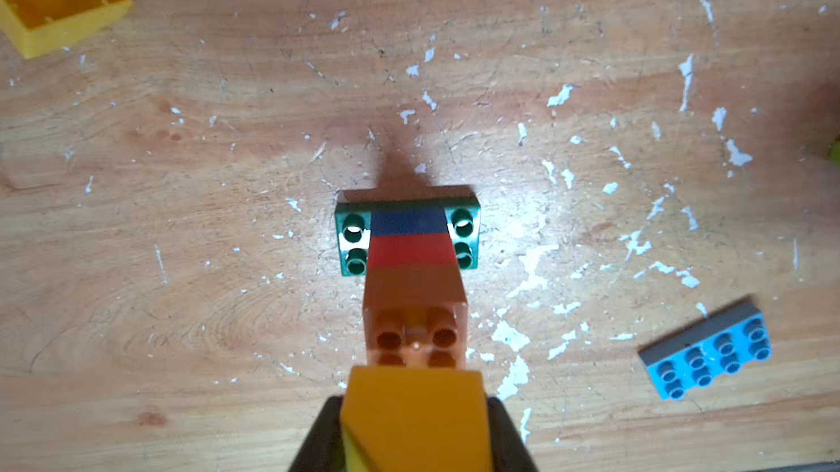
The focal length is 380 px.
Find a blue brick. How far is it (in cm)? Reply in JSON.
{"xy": [710, 350], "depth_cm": 20.9}
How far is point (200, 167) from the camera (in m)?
0.16
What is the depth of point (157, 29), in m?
0.14
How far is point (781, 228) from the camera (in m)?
0.19
